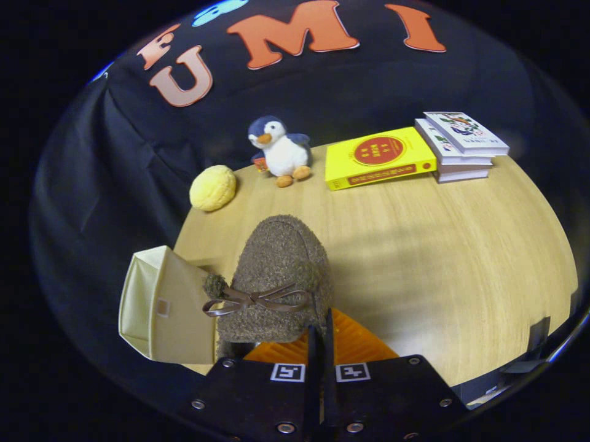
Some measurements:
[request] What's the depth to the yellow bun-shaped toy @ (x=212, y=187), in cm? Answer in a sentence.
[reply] Along the camera's viewing axis, the yellow bun-shaped toy @ (x=212, y=187) is 58.9 cm out.
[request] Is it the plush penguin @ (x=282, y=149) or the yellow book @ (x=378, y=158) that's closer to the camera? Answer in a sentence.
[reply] Of the plush penguin @ (x=282, y=149) and the yellow book @ (x=378, y=158), the shallower in depth is the yellow book.
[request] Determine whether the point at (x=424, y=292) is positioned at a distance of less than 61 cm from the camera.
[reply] yes
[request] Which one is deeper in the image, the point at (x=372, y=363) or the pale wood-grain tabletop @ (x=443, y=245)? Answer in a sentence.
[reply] Of the pale wood-grain tabletop @ (x=443, y=245) and the point at (x=372, y=363), the more distant from the viewpoint is the pale wood-grain tabletop @ (x=443, y=245).
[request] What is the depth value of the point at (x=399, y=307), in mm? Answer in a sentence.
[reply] The z-distance from the camera to the point at (x=399, y=307) is 265 mm.
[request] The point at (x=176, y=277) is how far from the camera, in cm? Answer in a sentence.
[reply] The point at (x=176, y=277) appears at a camera distance of 32.8 cm.
